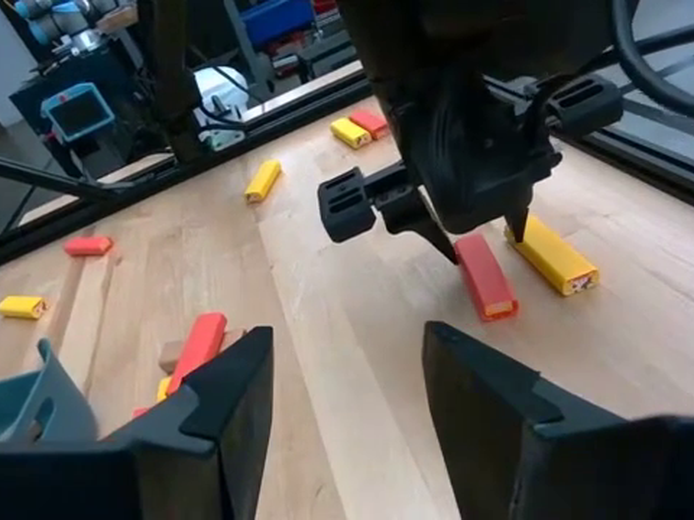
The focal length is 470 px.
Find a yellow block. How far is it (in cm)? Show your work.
Location: (551, 254)
Edge pixels: (539, 271), (564, 241)
Apparent span = √((564 − 539)² + (271 − 241)²) = 39 px
Actual span ≈ 2.6 cm
Depth = focal length × actual span ÷ apparent span = 470 × 2.6 ÷ 39 = 31.3 cm
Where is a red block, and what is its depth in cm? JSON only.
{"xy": [204, 338], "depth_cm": 36.1}
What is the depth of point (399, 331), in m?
0.333
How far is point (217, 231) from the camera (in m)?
0.541
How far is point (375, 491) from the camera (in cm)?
25.4
